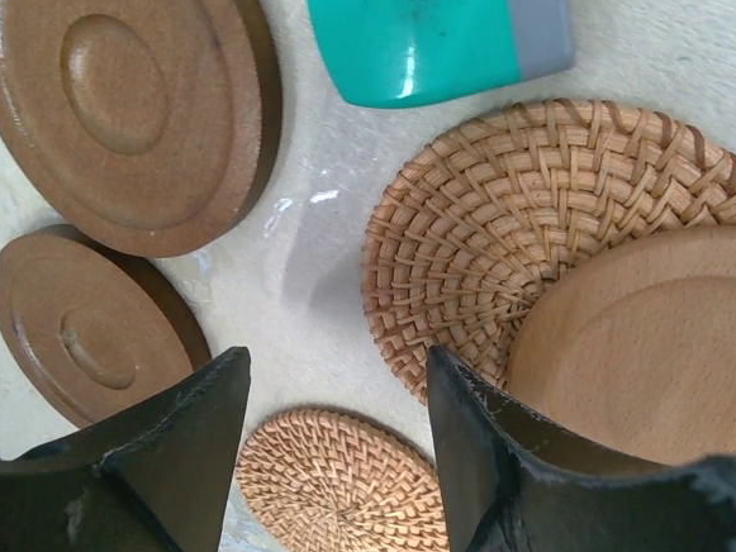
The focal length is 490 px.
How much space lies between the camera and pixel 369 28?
0.340 ft

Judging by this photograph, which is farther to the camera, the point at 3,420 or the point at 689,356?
the point at 3,420

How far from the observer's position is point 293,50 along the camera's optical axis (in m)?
0.13

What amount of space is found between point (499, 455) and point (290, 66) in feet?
0.36

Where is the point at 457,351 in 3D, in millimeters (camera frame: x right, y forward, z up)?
(26, 144, -22)

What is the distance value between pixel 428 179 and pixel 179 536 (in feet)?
0.32

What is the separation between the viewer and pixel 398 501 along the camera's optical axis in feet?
0.61

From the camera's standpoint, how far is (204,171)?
147 mm

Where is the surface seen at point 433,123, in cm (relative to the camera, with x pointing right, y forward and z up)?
(1.7, 12.6, 3.9)

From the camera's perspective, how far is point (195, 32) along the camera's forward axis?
12.8 centimetres

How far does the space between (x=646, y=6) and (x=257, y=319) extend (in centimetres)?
14.4

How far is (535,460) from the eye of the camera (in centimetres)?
6.7

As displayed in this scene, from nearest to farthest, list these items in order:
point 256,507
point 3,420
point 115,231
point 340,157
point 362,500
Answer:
point 340,157 < point 115,231 < point 362,500 < point 256,507 < point 3,420

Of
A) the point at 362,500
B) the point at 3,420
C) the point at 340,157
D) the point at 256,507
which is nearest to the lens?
the point at 340,157

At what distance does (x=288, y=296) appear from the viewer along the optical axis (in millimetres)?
169

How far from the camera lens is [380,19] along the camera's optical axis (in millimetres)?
102

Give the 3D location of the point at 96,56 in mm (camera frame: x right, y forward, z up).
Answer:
(-82, 147, 67)

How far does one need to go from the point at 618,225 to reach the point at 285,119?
0.09m

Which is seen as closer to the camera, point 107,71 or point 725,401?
point 725,401

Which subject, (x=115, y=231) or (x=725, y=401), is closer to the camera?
(x=725, y=401)

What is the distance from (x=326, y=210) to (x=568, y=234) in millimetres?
68

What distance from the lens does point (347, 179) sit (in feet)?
0.47
